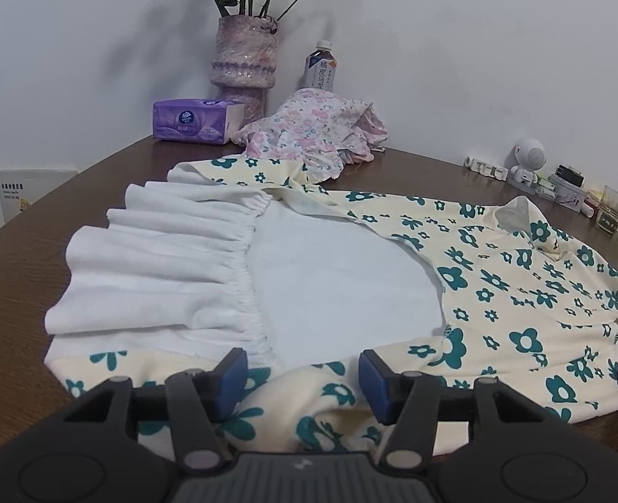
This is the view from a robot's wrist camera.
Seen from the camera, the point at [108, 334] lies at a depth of 15.8 centimeters.
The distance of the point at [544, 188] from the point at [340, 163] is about 60.0 centimeters.
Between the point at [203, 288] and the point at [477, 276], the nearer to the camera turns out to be the point at [203, 288].
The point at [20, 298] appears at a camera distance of 17.2 centimeters.
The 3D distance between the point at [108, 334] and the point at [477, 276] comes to 28.7 centimeters.
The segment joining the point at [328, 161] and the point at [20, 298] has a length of 38.2 centimeters.
